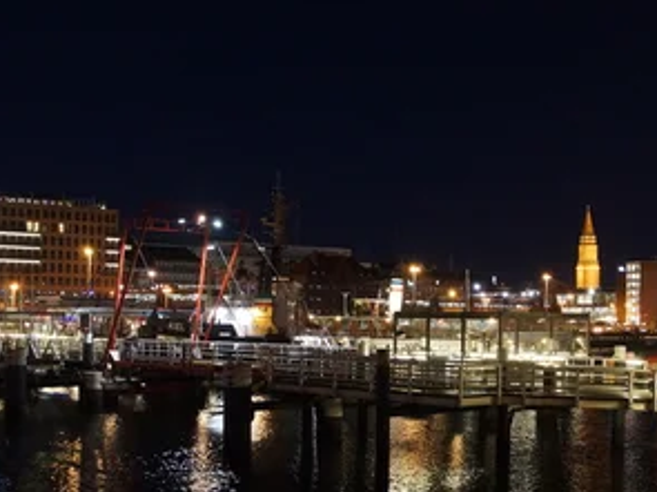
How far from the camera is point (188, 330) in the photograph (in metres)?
74.9

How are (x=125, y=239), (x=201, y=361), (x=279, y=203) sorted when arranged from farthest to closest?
(x=279, y=203)
(x=125, y=239)
(x=201, y=361)

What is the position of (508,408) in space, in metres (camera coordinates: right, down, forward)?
(5.68, 5.12, 34.70)

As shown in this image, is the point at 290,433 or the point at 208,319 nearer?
the point at 290,433

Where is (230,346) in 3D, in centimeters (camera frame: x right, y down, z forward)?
(-416, 427, 4719)

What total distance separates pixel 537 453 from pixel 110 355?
20.6 m

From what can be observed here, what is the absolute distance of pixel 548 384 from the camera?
35.6 metres

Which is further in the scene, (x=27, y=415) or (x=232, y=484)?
(x=27, y=415)

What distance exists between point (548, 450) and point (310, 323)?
33490 millimetres

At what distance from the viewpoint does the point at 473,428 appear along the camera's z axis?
54.2m

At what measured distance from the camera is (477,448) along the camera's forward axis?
46.7 meters

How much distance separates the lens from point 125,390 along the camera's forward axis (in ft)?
172

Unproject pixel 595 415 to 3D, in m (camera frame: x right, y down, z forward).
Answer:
(15.45, 9.78, 63.55)

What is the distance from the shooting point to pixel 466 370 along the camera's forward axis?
118ft

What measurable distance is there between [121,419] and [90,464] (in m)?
15.4

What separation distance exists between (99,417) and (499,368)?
1109 inches

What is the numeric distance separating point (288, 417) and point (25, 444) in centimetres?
1689

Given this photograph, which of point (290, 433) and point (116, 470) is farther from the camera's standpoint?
point (290, 433)

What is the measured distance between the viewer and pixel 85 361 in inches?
2133

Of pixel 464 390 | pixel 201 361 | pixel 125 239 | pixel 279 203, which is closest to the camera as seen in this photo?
pixel 464 390

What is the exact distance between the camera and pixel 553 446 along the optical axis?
138 ft

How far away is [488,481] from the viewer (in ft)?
125

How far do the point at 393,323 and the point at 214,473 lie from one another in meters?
21.1
